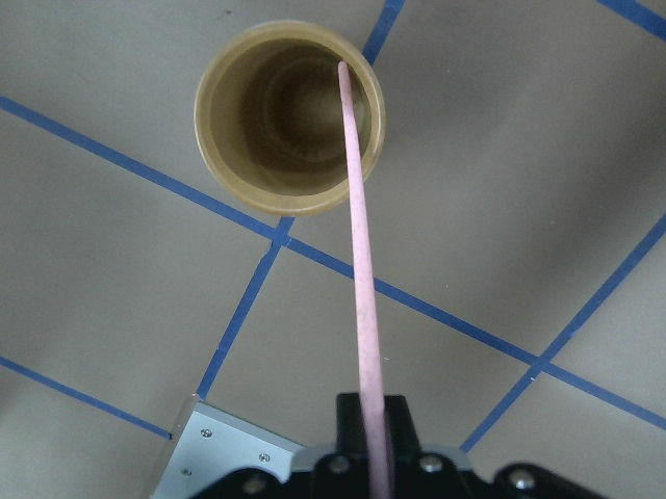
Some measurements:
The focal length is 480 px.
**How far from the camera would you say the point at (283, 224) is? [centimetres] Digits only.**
36.4

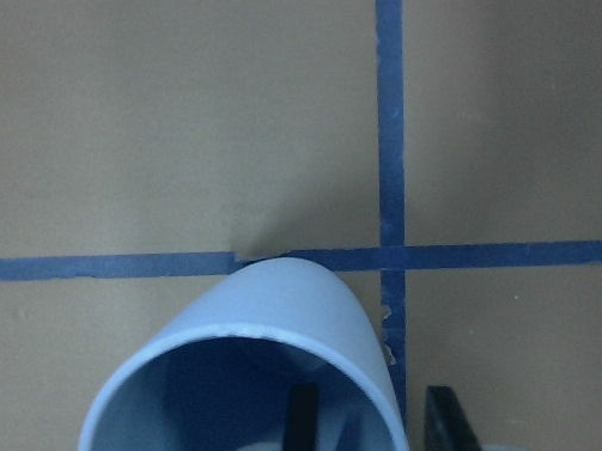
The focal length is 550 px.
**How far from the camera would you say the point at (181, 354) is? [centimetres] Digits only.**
19.7

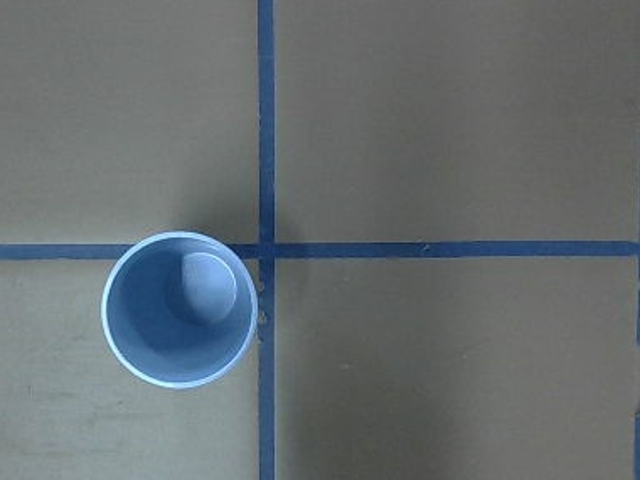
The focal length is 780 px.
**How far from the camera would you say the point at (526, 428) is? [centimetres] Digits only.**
50.7

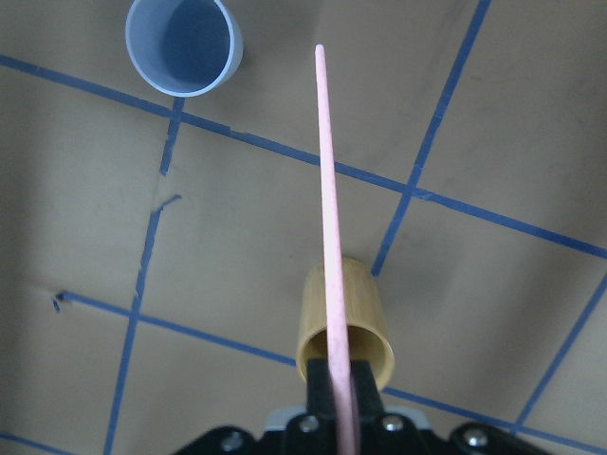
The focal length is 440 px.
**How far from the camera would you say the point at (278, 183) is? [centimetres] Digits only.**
45.1

